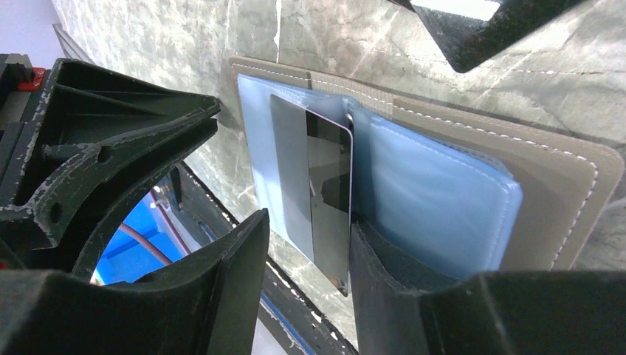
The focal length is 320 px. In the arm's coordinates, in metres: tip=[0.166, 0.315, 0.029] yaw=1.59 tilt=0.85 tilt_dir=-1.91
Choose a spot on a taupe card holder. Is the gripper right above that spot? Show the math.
Taupe card holder: at (566, 169)
Spot straight below the gripper: (310, 213)
Gap right in the image: about 0.080 m
Gap up in the image: about 0.055 m
Image right, in the arm's axes = (cos(yaw), sin(yaw)) = (cos(1.59), sin(1.59)) = (-0.019, 1.000)
Image up, in the arm's axes = (-sin(yaw), cos(yaw)) = (-1.000, -0.019)
Move = gap right * image right + gap up * image up = 0.080 * (-0.019, 1.000) + 0.055 * (-1.000, -0.019) = (-0.057, 0.079) m
Target = tip + move = (0.166, 0.315) + (-0.057, 0.079) = (0.109, 0.394) m
Distance to move = sqrt((-0.057)^2 + 0.079^2) = 0.097 m
Lined up (within 0.02 m)? 0.097 >= 0.02, so no
